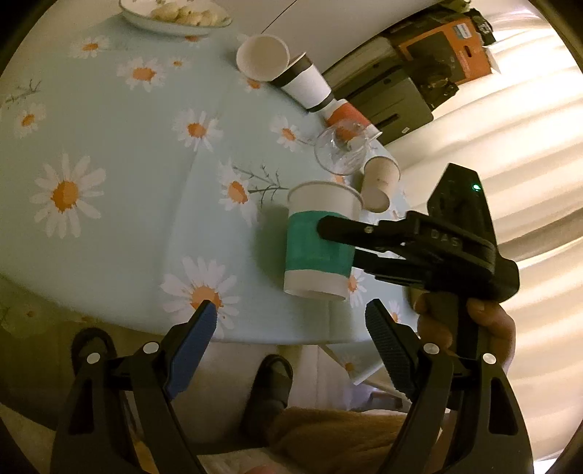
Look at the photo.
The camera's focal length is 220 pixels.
Input: Compute the depth of the black-banded cup at (x=306, y=84) in camera coordinates. No need to be exact.
Output: Around 28 centimeters.
Input: Is the white cup at (x=262, y=56) further back in the scene than the desk at (x=127, y=204)?
Output: Yep.
Input: Which object has the greater depth, the spot at (x=231, y=396) or the spot at (x=441, y=190)?
Output: The spot at (x=231, y=396).
Input: Where along the depth axis is the spot at (x=265, y=311), counting from the camera? No need to be exact.
Output: Around 18 centimeters.
Input: Is the spot at (x=386, y=133) farther from the camera than the spot at (x=444, y=198), or is it the other way around?
Output: The spot at (x=386, y=133).
